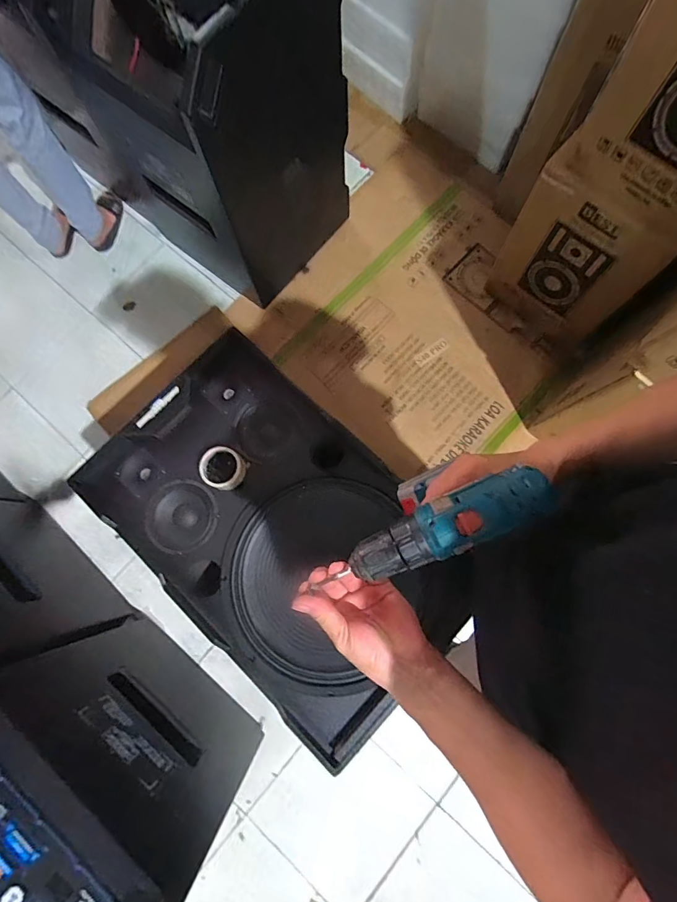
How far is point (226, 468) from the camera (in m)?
0.902
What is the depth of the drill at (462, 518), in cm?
44.6
